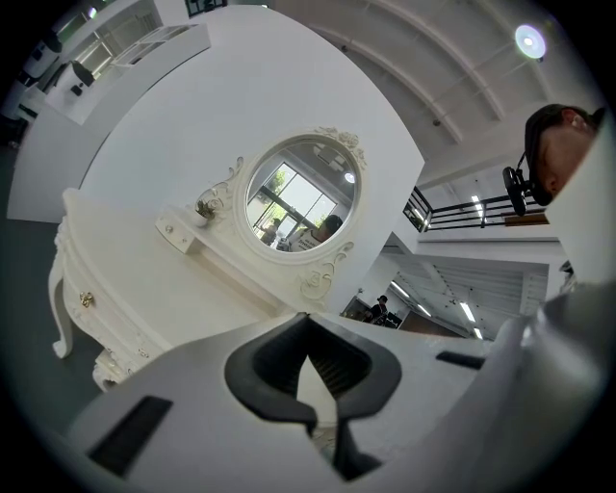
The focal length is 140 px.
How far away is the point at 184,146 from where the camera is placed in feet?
1.500

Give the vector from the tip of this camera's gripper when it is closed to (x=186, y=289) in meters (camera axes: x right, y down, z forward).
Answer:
(-0.294, 0.055, 0.168)

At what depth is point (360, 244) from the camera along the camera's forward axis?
0.638 meters

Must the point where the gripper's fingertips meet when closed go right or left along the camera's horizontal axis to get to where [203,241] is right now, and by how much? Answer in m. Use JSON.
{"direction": "left", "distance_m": 0.332}

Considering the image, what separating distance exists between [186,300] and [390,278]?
4.709 meters

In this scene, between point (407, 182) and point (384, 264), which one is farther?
point (384, 264)

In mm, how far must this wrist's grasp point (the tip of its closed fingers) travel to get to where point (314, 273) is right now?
472

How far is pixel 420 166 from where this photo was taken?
76.7 cm

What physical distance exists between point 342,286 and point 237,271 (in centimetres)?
45.1

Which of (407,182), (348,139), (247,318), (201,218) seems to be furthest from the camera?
(407,182)

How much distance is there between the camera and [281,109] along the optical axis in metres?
0.529

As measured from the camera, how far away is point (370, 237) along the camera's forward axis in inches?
25.80

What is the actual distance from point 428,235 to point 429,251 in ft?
1.207

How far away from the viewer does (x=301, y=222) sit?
24.22 inches

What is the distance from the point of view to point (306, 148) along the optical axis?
60.3 cm

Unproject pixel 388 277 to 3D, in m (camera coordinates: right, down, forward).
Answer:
(2.423, 1.015, 3.929)

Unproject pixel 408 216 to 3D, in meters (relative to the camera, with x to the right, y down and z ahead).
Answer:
(2.368, -0.643, 2.952)

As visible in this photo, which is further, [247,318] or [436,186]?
[436,186]

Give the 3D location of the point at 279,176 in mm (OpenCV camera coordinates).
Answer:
(-118, -290, 589)

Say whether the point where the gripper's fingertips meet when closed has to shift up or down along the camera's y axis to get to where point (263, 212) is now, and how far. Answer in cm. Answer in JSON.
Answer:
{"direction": "up", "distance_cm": 18.3}

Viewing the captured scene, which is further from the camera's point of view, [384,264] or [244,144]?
[384,264]

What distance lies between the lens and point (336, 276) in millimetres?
612

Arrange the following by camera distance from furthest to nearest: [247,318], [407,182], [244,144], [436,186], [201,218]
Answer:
[436,186], [407,182], [244,144], [201,218], [247,318]

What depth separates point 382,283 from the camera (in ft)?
12.756

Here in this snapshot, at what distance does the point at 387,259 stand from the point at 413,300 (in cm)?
240.8

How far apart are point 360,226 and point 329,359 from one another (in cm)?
61.5

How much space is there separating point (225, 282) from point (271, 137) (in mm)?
612
